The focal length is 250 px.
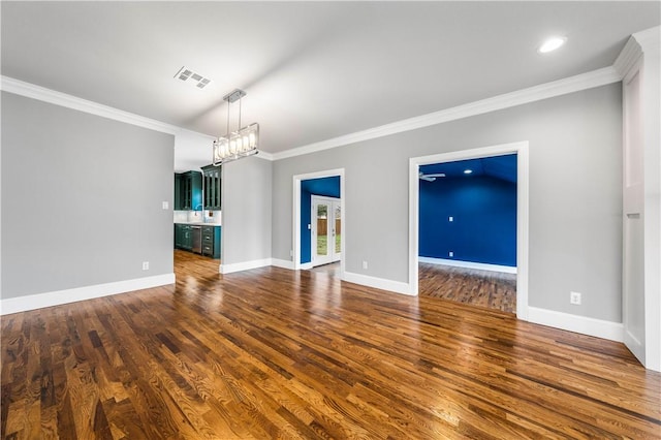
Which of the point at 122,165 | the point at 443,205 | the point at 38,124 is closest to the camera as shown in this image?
the point at 38,124

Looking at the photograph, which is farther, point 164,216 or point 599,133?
point 164,216

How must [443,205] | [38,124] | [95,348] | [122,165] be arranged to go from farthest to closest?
1. [443,205]
2. [122,165]
3. [38,124]
4. [95,348]

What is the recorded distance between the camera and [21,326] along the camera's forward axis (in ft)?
8.55

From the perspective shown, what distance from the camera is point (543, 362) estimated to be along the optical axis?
2090 millimetres

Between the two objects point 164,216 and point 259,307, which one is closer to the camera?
point 259,307

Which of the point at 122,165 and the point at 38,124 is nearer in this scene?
the point at 38,124

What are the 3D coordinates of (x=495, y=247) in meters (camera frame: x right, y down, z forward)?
(3.96, 0.66, 5.96)

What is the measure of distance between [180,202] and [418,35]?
942 cm

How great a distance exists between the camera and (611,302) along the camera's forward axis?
8.11 feet

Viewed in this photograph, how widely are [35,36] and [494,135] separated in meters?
4.72

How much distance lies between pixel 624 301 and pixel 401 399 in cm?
250

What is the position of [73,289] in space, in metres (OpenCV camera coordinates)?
(-3.47, 0.94, 3.35)

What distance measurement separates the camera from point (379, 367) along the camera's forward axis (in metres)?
2.00

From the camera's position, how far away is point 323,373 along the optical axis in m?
1.91

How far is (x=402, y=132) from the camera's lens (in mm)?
3926

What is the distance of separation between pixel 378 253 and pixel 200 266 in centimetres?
425

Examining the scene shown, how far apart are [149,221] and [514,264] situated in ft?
24.4

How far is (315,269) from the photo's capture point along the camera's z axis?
19.3ft

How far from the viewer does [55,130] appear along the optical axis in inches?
126

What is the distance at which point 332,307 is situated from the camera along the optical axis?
332 cm

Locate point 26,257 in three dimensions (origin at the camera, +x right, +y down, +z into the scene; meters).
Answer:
(-3.70, 0.46, 3.01)

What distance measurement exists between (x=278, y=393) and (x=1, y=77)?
14.7ft
